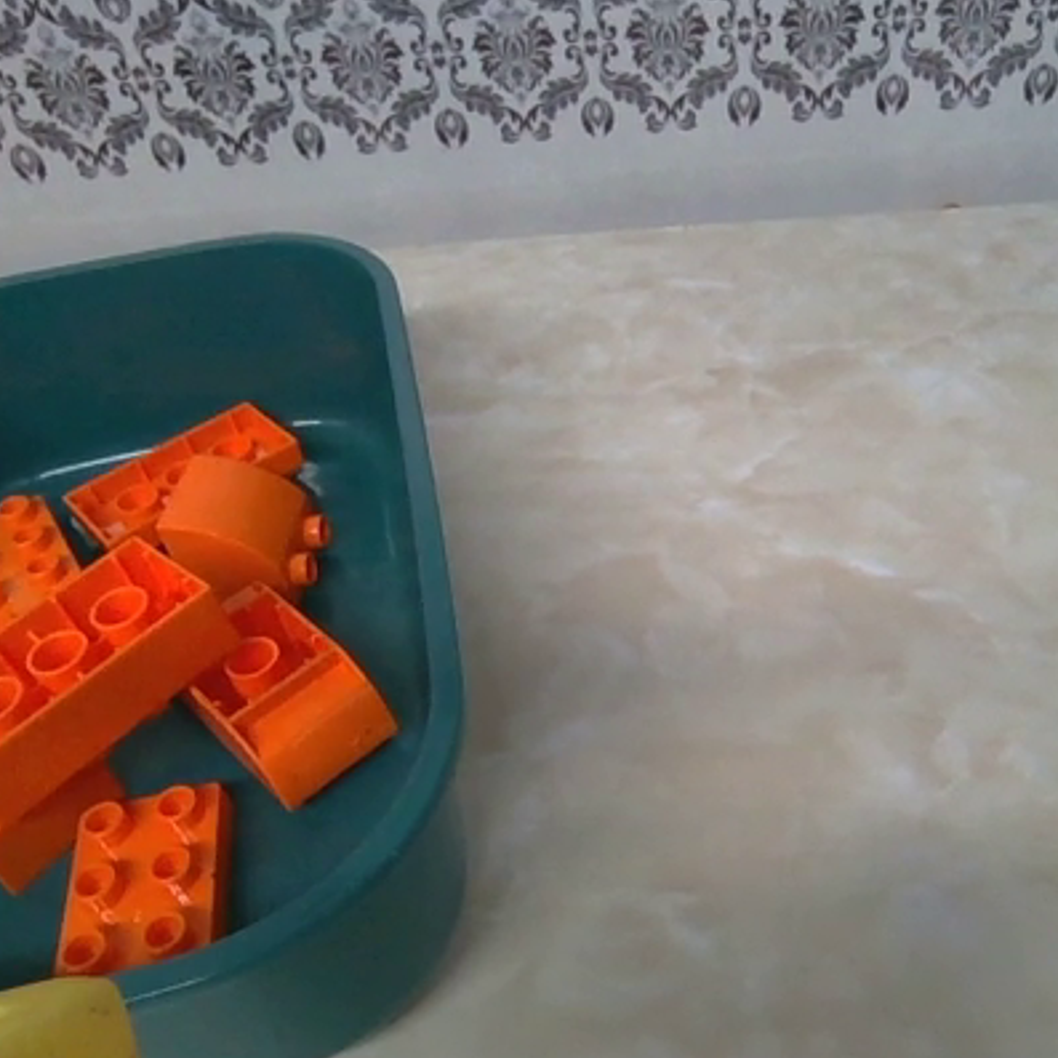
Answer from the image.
**If something struck the orange lego at [297, 710] on its right as seen in the photo, would the orange lego at [297, 710] move toward the edge or the middle of the frame?
(A) the edge (B) the middle**
(A)

**Taking x as the pixel column, increasing rightward, which object would argmin over x return: the orange lego at [297, 710] or the orange brick at [6, 558]?
(A) the orange brick (B) the orange lego**
(A)

